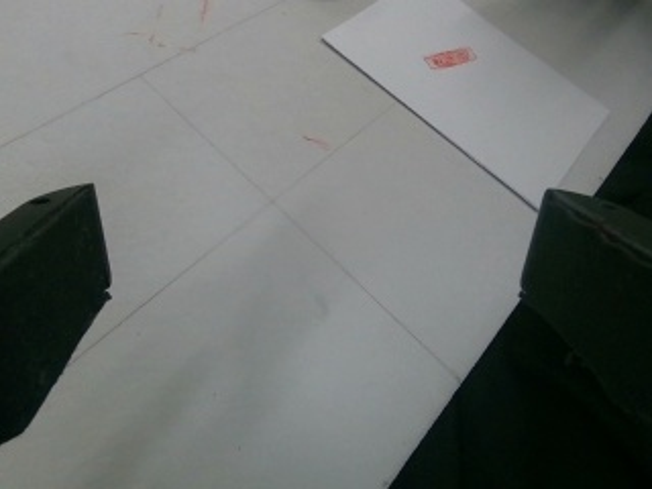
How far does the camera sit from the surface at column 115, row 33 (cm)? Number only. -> 21.3
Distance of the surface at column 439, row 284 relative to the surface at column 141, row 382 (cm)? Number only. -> 12.7
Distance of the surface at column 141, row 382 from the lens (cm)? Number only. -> 14.9
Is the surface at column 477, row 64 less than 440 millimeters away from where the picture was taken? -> Yes.
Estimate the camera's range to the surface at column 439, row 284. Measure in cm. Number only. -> 19.8
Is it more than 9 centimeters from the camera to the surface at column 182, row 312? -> Yes.
